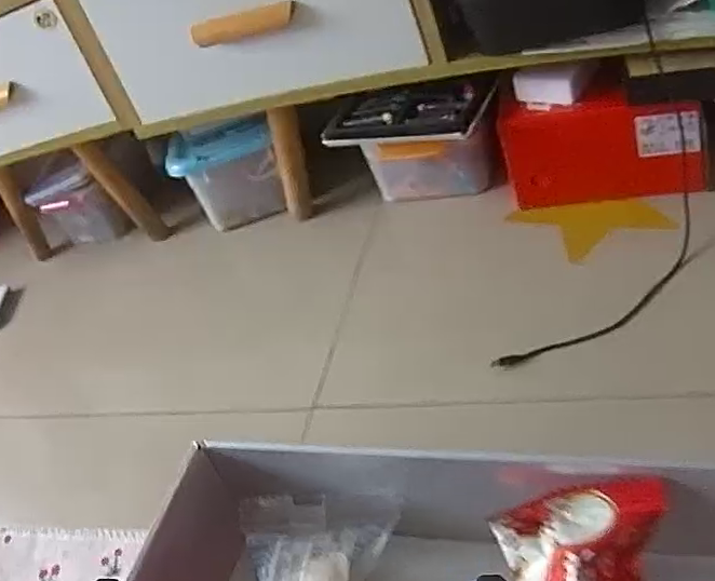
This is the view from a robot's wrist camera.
| depth of point (602, 464) (cm) | 21.0 |
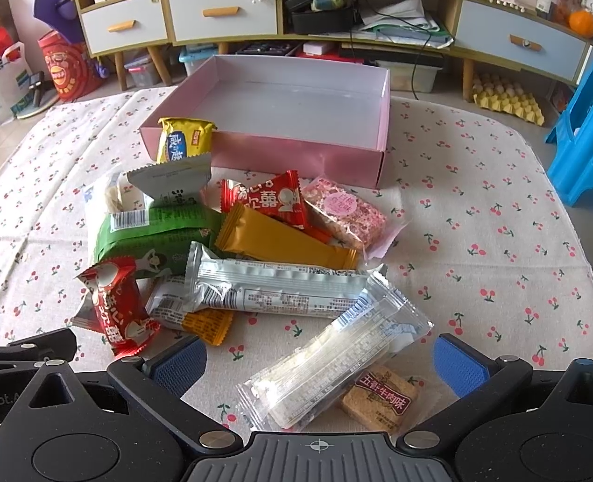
| depth of point (573, 185) (cm) | 71.4 |
